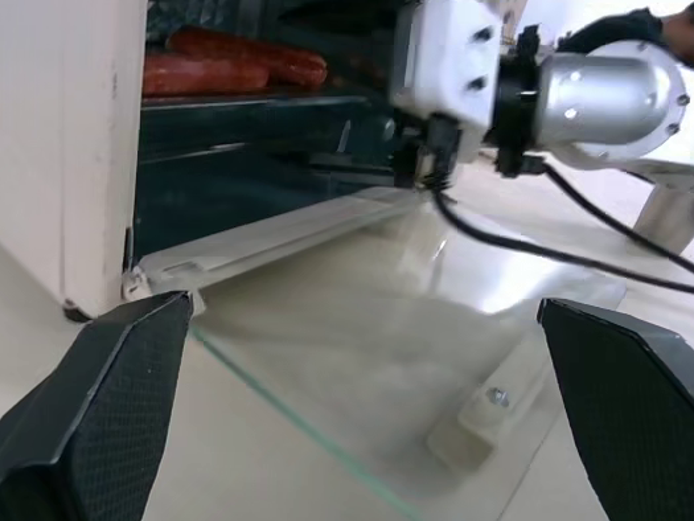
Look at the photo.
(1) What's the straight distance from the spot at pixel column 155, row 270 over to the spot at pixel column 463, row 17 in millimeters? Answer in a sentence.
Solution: Going straight from the spot at pixel column 155, row 270 to the spot at pixel column 463, row 17 covers 159 mm.
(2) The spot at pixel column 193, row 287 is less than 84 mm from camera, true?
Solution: No.
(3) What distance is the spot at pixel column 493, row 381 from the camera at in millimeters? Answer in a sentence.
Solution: Looking through the camera, the spot at pixel column 493, row 381 is about 255 mm away.
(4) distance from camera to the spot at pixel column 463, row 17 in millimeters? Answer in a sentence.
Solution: In this image, the depth of the spot at pixel column 463, row 17 is roughly 213 mm.
